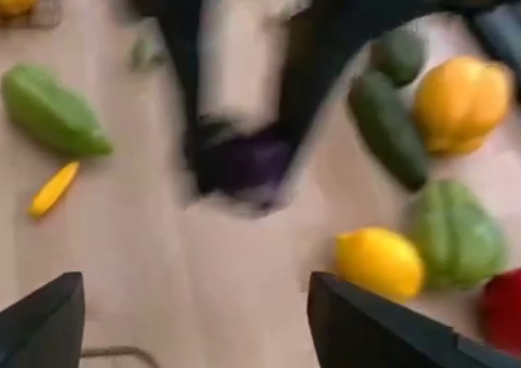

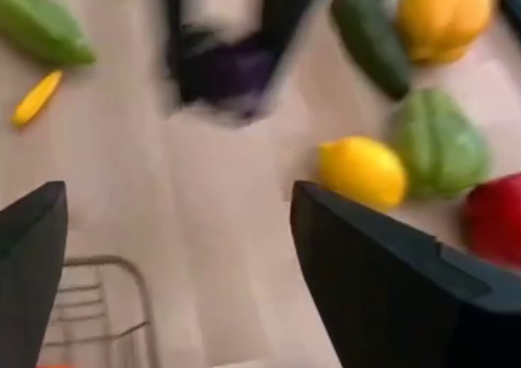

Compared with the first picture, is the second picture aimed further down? Yes.
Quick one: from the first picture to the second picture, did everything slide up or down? Up.
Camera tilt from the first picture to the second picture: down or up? Down.
